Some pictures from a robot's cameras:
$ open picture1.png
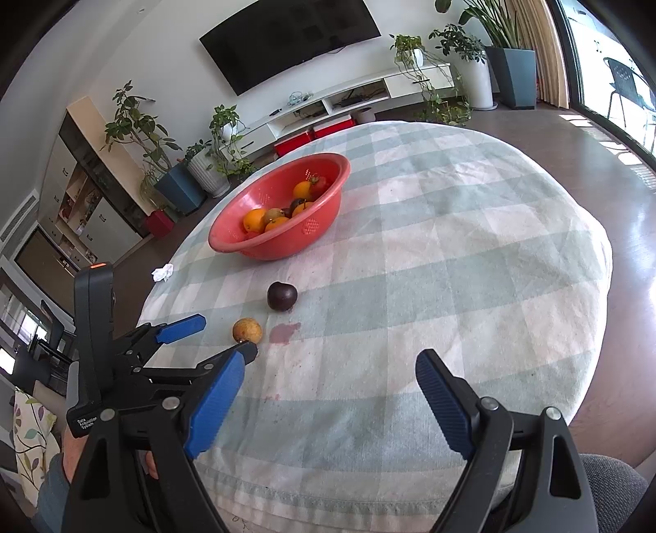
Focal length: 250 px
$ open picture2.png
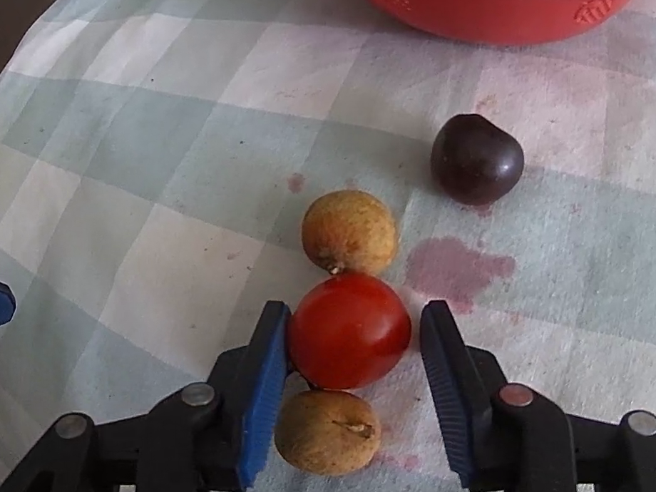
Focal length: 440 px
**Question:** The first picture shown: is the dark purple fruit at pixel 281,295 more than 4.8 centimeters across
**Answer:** Nope

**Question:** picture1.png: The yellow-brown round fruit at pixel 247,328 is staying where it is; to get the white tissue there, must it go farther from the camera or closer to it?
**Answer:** Closer

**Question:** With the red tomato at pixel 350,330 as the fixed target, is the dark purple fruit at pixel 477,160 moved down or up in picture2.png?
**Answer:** Down

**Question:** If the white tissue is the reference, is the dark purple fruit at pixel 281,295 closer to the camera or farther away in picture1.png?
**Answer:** Closer

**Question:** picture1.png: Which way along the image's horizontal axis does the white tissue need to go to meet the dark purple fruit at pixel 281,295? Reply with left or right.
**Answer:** Right

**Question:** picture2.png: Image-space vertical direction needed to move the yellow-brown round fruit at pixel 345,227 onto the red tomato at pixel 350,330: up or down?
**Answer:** Down

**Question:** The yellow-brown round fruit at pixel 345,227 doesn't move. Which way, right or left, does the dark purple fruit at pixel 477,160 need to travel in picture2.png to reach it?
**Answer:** Left

